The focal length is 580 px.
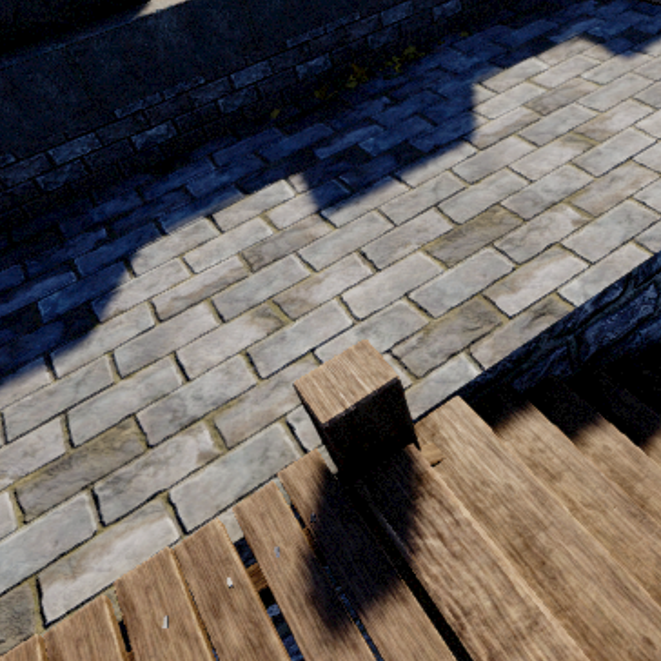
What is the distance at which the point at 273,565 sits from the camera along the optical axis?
2.37 metres

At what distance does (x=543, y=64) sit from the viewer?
4.76 m

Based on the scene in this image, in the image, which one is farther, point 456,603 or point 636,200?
point 636,200

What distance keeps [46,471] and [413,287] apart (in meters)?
2.15

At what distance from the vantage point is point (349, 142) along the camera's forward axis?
4.66m

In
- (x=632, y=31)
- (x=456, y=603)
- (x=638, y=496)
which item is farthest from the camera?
(x=632, y=31)

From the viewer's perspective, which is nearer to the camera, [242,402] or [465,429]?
[465,429]

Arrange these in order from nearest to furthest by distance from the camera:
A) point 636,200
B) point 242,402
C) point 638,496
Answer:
point 638,496 < point 242,402 < point 636,200

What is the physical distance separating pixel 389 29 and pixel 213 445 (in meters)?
4.23

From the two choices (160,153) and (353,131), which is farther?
(160,153)

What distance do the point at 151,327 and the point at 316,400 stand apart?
187cm

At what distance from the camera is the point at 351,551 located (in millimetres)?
2316

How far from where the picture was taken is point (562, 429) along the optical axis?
2973mm

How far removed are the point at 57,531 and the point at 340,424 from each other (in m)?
1.59

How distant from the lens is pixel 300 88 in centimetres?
530

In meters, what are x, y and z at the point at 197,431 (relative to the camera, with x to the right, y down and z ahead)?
(-0.66, 0.51, 3.15)

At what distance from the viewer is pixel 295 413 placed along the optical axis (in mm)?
3034

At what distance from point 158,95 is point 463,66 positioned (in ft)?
8.54

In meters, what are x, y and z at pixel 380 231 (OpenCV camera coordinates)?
(0.35, -0.66, 3.82)

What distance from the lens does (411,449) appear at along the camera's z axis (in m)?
2.50

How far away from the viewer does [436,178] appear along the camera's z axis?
404cm

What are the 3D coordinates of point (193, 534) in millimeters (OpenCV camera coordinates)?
(-543, 839, 2562)

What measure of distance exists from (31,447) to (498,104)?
3963 mm
